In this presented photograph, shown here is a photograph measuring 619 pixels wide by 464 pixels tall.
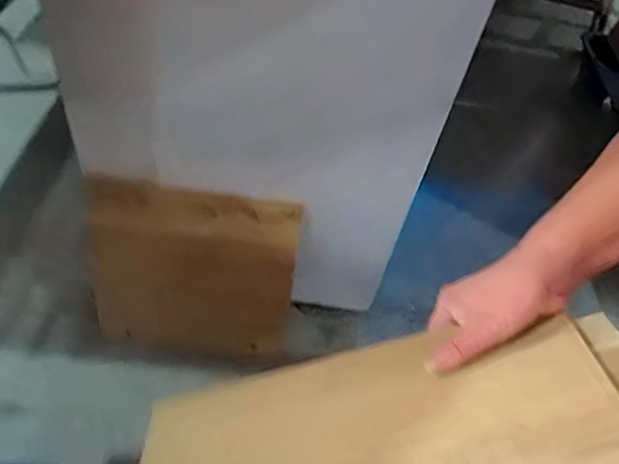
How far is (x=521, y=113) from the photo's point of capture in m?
1.787

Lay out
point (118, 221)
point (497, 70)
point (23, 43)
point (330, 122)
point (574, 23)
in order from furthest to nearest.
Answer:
point (574, 23) → point (497, 70) → point (23, 43) → point (118, 221) → point (330, 122)

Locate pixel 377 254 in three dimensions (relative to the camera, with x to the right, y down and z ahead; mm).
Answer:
(133, 45, 1041)

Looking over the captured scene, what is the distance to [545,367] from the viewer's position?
395mm

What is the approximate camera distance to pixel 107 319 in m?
1.044

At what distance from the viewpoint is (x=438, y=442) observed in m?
0.375

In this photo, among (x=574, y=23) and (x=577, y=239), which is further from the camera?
(x=574, y=23)

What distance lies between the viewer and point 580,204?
40.7cm

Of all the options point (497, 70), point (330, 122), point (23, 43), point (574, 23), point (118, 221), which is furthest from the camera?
point (574, 23)

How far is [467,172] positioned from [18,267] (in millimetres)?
1353

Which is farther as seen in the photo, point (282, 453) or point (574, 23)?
point (574, 23)

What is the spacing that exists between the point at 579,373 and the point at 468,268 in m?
1.362

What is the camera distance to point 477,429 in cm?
37.4

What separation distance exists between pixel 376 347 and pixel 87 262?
796mm

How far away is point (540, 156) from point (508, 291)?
1.519 meters

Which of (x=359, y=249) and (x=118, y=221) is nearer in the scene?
(x=118, y=221)

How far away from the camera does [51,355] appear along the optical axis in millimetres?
1005

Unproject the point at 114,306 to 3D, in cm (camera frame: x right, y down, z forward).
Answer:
(-38.7, 14.8, 102.5)

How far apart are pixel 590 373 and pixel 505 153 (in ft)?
4.960

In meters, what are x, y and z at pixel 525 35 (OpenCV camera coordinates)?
(0.884, -0.808, 2.201)

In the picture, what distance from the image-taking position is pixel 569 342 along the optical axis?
407mm

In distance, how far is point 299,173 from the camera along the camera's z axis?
2.804 ft

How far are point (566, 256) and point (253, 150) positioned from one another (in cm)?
50.8
